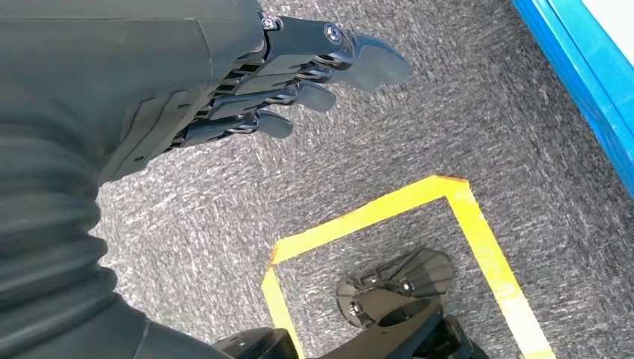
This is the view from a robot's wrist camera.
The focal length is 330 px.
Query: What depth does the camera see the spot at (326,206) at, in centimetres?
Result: 57.9 centimetres
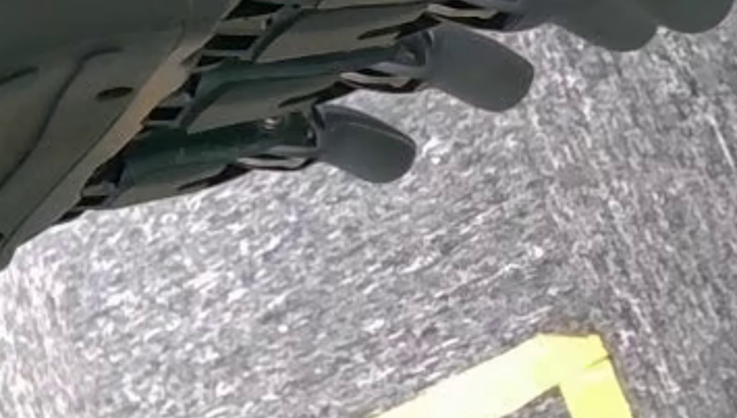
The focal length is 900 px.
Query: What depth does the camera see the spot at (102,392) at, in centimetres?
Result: 72.7 centimetres
